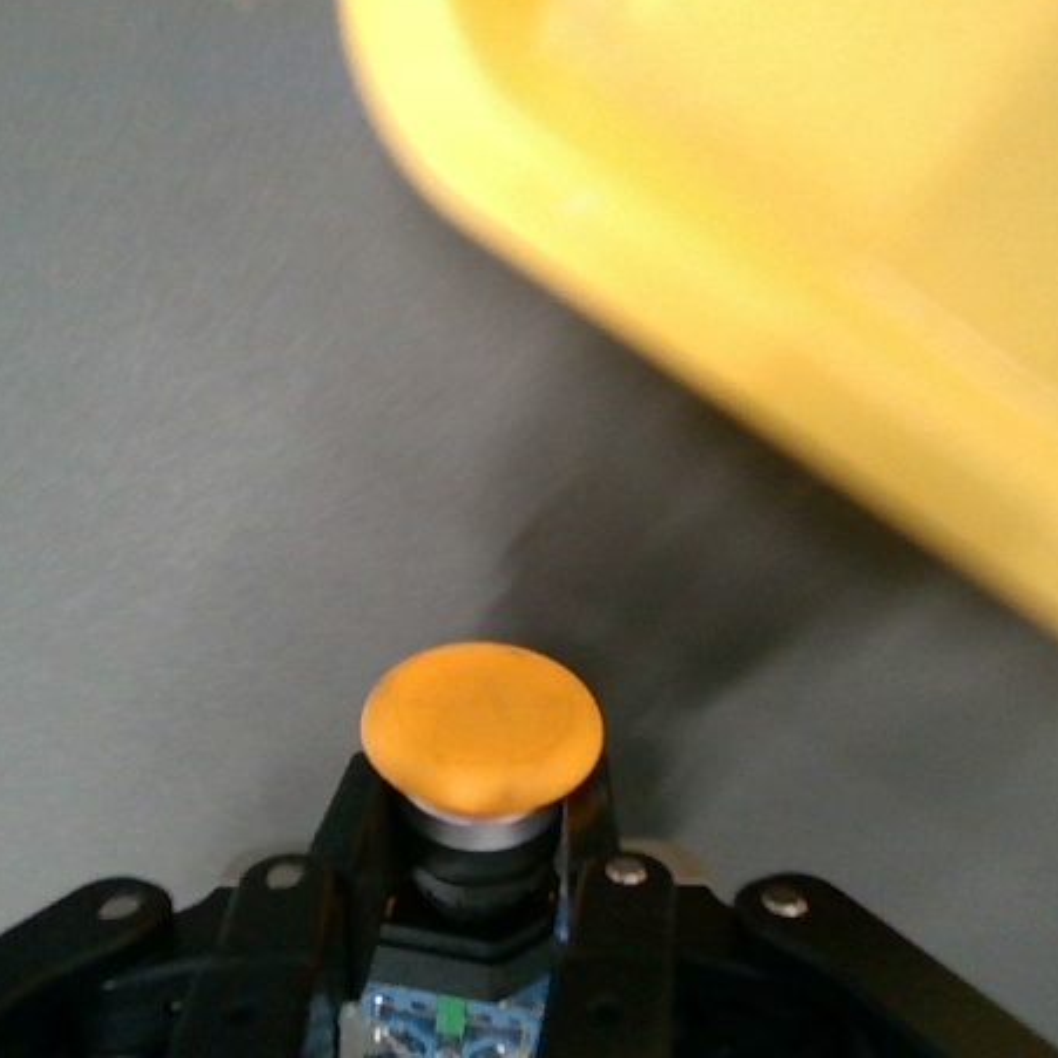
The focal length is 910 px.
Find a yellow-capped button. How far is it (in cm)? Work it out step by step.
Pixel: (482, 730)
Edge pixels: (360, 720), (603, 741)
Span in the image = sqrt((603 - 360)^2 + (741 - 720)^2) = 244 px
Physical span: about 3.7 cm
Depth = focal length * physical span / span in the image = 910 * 3.7 / 244 = 13.8 cm
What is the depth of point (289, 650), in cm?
18.6
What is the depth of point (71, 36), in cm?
14.9
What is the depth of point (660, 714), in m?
0.186
